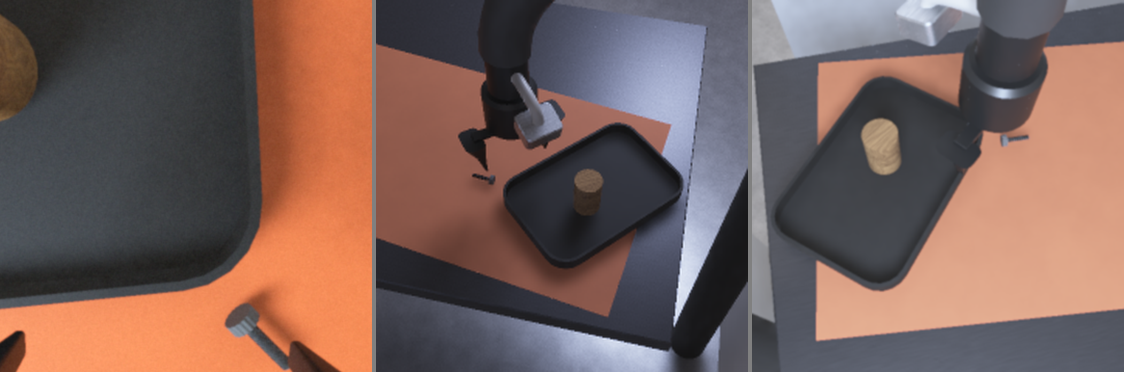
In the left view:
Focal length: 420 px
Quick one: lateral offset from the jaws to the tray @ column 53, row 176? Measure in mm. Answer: 42 millimetres left
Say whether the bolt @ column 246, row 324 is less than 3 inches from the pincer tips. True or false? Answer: true
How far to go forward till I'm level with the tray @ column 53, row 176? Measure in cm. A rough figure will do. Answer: ~4 centimetres
